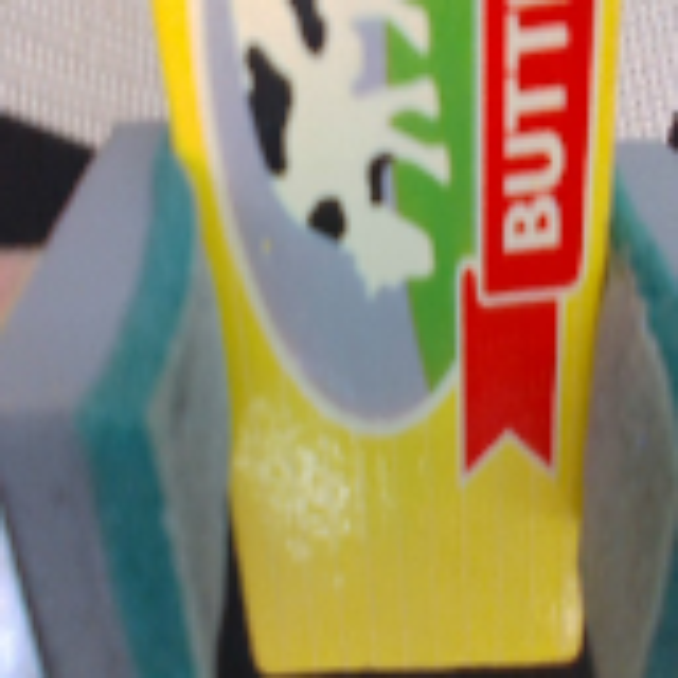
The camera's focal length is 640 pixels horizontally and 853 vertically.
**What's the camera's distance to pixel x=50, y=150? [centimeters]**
17.1

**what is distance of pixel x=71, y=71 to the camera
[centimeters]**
16.7

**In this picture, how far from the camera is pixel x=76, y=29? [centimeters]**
16.5

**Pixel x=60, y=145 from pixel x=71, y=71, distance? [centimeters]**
1.4

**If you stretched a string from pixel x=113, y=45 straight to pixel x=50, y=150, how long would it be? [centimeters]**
2.7

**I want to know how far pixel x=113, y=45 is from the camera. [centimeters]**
16.6

